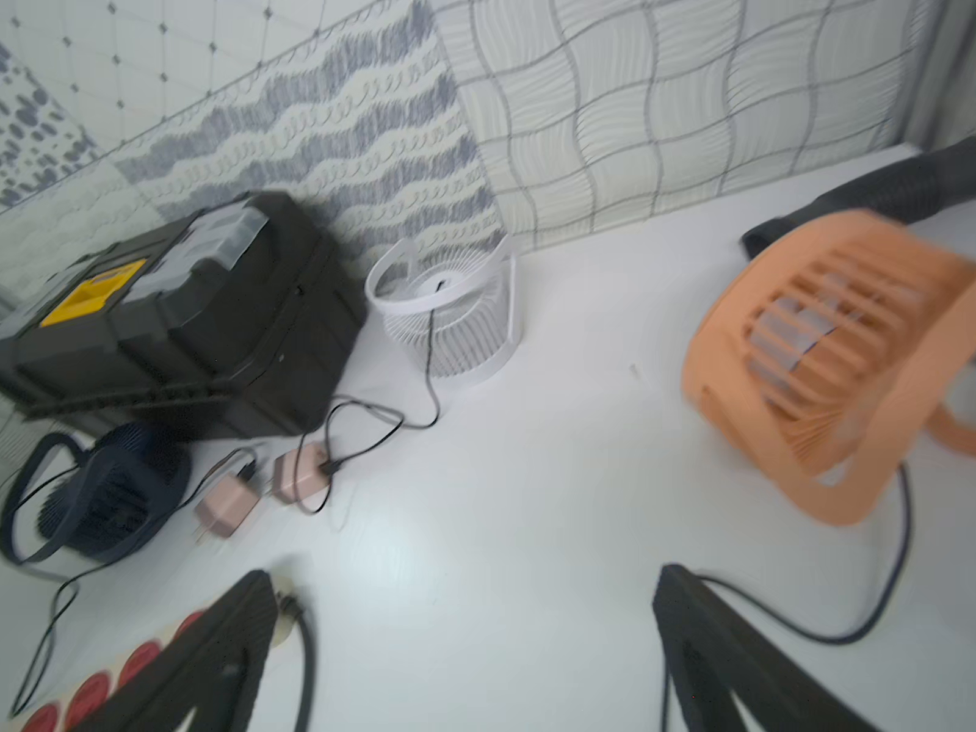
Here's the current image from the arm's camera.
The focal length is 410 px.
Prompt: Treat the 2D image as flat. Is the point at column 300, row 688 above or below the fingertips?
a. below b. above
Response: a.

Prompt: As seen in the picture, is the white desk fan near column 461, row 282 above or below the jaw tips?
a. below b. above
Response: b.

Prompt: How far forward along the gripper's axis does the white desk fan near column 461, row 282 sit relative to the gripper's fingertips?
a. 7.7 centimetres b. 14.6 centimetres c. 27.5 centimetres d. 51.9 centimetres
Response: c.

